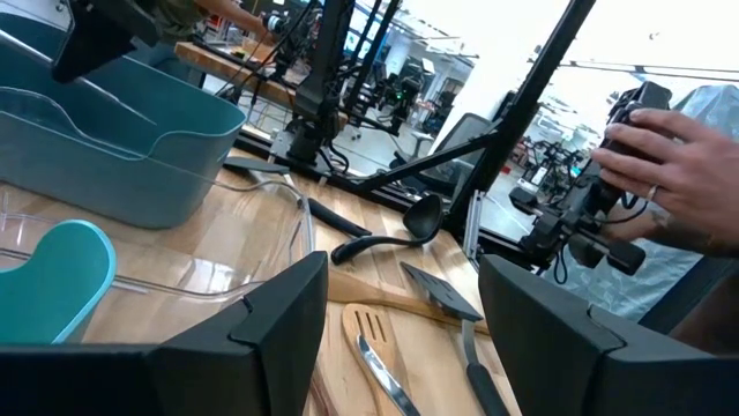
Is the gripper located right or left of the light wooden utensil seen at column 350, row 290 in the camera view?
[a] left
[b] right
[b]
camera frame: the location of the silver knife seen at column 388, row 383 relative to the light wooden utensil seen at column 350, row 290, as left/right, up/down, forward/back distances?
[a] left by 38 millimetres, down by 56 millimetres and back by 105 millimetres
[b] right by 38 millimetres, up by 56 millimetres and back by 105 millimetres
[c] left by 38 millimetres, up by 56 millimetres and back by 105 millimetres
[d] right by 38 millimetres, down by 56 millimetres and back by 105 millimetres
[d]
